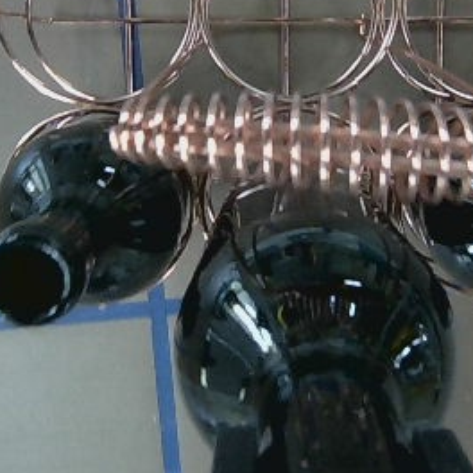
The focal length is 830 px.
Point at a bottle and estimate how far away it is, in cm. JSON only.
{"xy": [94, 226], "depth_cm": 25.2}
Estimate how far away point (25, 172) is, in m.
0.309
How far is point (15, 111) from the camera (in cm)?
46.3
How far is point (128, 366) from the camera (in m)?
0.482
